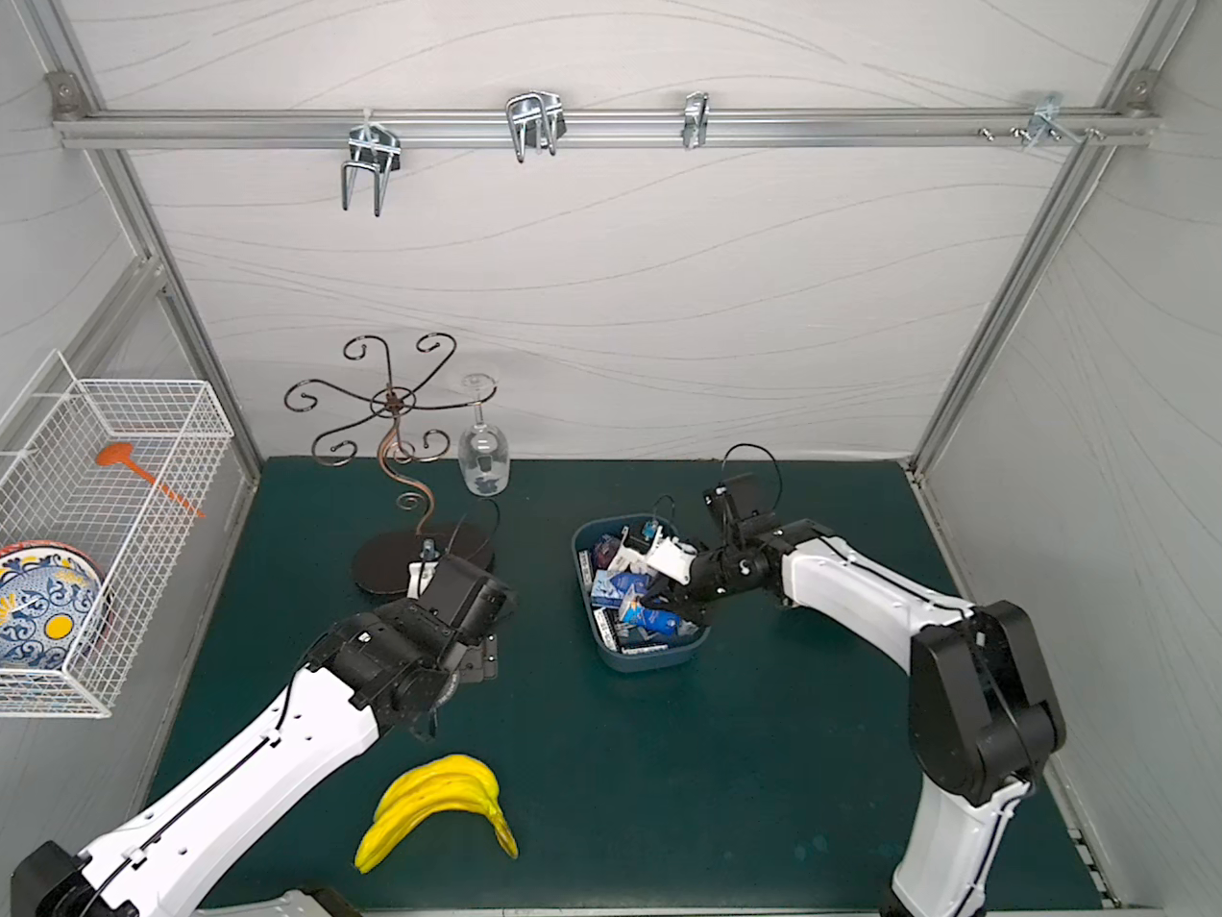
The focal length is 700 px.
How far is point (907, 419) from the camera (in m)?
1.208
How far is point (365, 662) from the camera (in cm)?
51.4
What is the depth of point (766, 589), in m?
0.716
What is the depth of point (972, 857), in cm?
59.0
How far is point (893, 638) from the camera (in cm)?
56.4
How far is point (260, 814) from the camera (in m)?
0.446
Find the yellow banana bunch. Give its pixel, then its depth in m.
(453, 782), 0.822 m
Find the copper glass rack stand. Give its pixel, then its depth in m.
(398, 404), 0.867 m
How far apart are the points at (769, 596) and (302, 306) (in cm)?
77.2
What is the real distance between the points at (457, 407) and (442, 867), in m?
0.546
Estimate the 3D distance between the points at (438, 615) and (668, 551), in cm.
35.0
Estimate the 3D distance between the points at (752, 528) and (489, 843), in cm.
47.7
